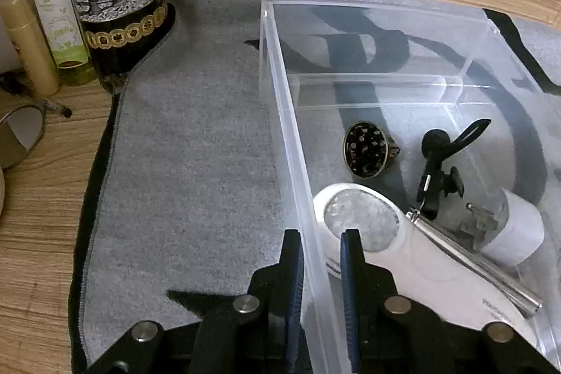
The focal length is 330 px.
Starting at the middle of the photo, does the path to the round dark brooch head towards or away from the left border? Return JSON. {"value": "away from"}
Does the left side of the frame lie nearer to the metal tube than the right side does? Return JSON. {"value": "no"}
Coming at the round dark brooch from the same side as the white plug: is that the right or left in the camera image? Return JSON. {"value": "right"}
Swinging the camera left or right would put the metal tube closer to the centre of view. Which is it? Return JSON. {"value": "right"}
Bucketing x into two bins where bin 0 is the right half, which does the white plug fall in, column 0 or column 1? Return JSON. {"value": "column 0"}
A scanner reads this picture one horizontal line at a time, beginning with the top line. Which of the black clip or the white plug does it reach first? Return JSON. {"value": "the black clip"}
